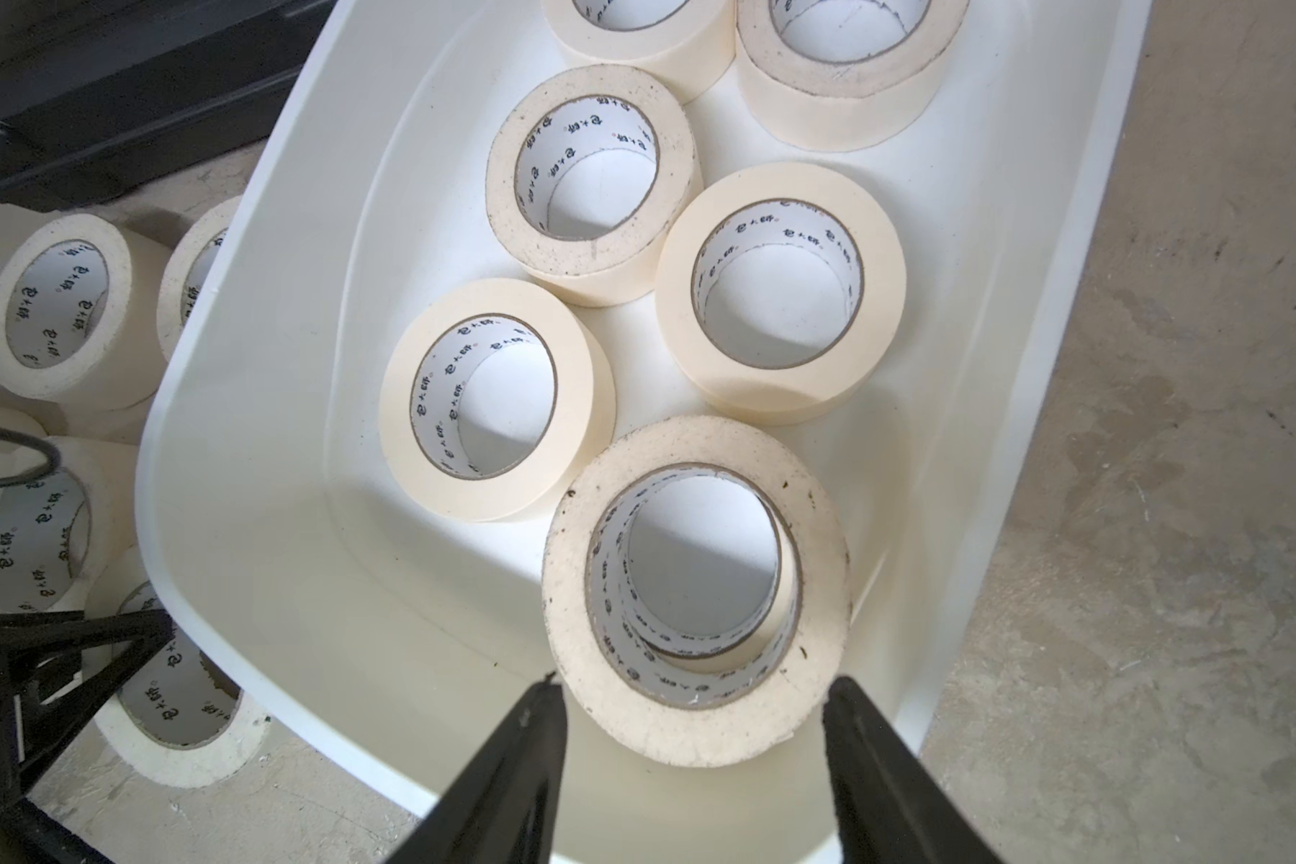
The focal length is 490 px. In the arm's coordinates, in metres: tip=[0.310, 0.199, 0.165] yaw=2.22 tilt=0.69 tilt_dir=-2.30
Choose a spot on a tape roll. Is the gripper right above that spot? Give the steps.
Tape roll: at (597, 109)
Spot straight below the gripper: (737, 610)
Gap right in the picture ≈ -0.071 m
Gap up in the picture ≈ 0.249 m
Picture right, in the arm's axes = (cos(yaw), sin(yaw)) = (cos(2.22), sin(2.22)) = (-0.605, 0.797)
Picture up, in the arm's axes = (-sin(yaw), cos(yaw)) = (-0.797, -0.605)
Move = gap right × picture right + gap up × picture up = -0.071 × (-0.605, 0.797) + 0.249 × (-0.797, -0.605) = (-0.155, -0.207) m
Target = tip + move = (0.310, 0.199) + (-0.155, -0.207) = (0.155, -0.008) m
Length of the move = √((-0.155)² + (-0.207)²) = 0.259 m
Lined up (within 0.02 m)? 0.259 ≥ 0.02, so no
